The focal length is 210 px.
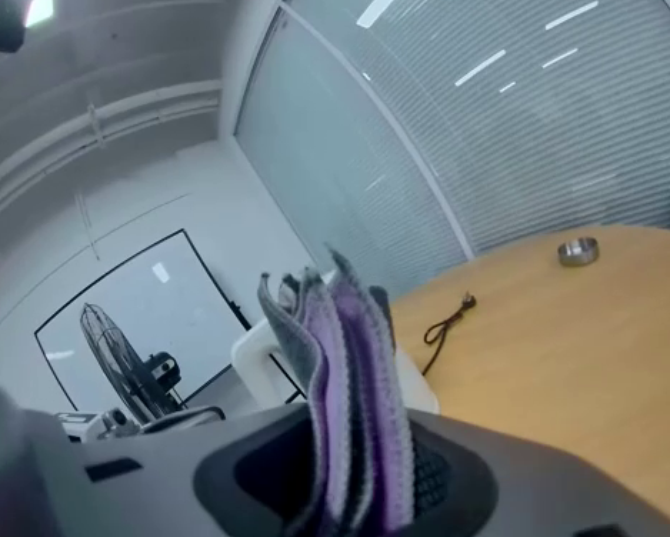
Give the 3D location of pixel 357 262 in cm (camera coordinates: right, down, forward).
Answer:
(14.2, -4.2, 134.9)

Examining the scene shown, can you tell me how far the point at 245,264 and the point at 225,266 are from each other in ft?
0.489

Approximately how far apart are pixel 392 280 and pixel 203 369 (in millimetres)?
1244

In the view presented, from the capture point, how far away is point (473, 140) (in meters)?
0.626

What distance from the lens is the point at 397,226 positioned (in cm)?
102.8

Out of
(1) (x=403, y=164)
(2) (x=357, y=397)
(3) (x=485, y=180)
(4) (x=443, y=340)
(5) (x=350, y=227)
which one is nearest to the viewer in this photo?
(2) (x=357, y=397)

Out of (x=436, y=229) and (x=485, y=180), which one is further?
(x=436, y=229)

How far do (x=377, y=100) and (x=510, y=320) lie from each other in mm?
933

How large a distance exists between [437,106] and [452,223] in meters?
0.456

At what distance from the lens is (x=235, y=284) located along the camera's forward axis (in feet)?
5.041

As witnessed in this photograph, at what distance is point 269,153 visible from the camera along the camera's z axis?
1442mm

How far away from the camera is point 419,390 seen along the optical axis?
0.810ft

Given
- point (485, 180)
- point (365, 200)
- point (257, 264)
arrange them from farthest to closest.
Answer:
point (257, 264), point (365, 200), point (485, 180)

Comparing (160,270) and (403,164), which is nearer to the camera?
(403,164)

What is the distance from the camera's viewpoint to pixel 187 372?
1.061m

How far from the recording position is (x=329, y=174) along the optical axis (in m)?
1.171

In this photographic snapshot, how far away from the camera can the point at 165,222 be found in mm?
1444

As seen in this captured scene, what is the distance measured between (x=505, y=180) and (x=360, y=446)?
884 mm

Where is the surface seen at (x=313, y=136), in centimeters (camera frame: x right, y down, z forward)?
(-12.4, -72.6, 111.2)

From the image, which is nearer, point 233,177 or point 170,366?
point 170,366

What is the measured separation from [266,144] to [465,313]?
1.582 m

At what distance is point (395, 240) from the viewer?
42.29 inches

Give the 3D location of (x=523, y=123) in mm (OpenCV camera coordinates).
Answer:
(579, -484, 483)
